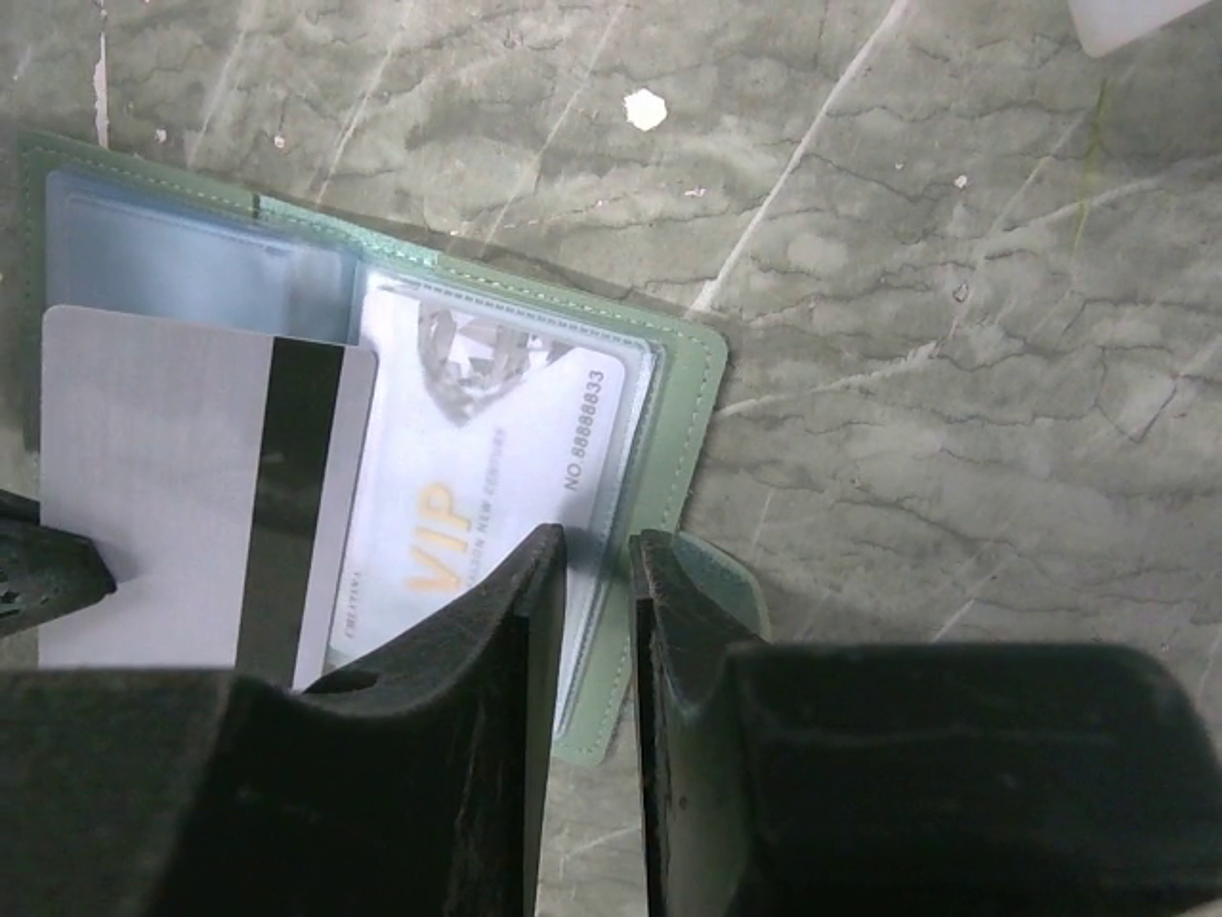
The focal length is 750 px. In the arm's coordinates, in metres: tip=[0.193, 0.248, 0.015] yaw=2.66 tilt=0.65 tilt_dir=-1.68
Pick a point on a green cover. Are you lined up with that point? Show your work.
Green cover: at (692, 383)
Where the gripper would land, going straight down: (613, 532)
Error right in the image ≈ 0.014 m
Error up in the image ≈ 0.031 m
Image right, in the arm's axes = (cos(yaw), sin(yaw)) = (cos(2.66), sin(2.66)) = (-0.886, 0.463)
Image up, in the arm's axes = (-sin(yaw), cos(yaw)) = (-0.463, -0.886)
Move = error right * image right + error up * image up = 0.014 * (-0.886, 0.463) + 0.031 * (-0.463, -0.886) = (-0.027, -0.021) m
Target = tip + move = (0.193, 0.248) + (-0.027, -0.021) = (0.166, 0.227) m
Distance to move = sqrt((-0.027)^2 + (-0.021)^2) = 0.034 m
Lined up (within 0.02 m)? 0.034 >= 0.02, so no
